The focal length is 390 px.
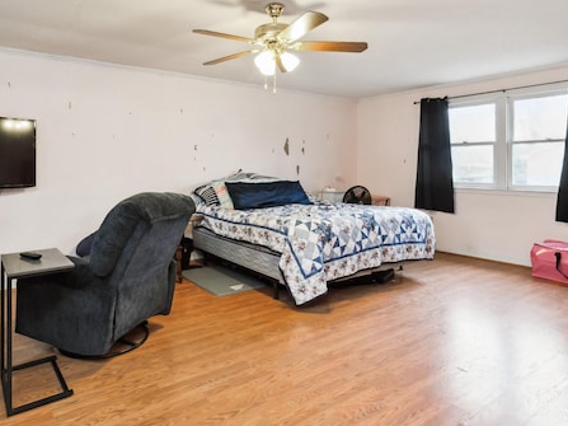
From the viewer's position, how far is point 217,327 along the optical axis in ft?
9.27

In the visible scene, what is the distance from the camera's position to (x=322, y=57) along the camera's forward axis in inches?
156

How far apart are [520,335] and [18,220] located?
4.27 m

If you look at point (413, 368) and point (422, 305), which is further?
point (422, 305)

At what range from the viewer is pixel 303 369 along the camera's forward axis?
2310 millimetres

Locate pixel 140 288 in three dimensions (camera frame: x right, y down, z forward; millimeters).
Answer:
(-888, 461, 2305)

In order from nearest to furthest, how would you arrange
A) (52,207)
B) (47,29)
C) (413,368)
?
(413,368)
(47,29)
(52,207)

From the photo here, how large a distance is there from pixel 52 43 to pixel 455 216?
5188 millimetres

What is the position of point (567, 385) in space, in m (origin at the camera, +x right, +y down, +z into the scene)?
(1.47, 0.90, 2.30)

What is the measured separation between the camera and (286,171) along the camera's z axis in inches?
223

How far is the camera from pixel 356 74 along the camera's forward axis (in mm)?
4724

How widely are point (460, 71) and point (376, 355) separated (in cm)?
367

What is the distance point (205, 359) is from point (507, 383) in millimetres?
1672

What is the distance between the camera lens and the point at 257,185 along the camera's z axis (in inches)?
178

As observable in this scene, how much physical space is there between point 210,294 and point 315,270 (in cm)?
105

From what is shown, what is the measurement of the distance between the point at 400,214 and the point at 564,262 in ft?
5.60

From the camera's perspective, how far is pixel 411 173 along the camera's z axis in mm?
5937

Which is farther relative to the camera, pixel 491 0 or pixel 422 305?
pixel 422 305

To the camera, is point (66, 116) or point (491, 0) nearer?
point (491, 0)

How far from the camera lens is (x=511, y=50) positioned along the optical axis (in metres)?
3.92

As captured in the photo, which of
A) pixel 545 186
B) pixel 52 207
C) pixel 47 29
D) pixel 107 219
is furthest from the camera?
pixel 545 186

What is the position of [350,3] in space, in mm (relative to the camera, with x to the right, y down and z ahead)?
(445, -1450, 2671)

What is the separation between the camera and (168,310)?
265cm
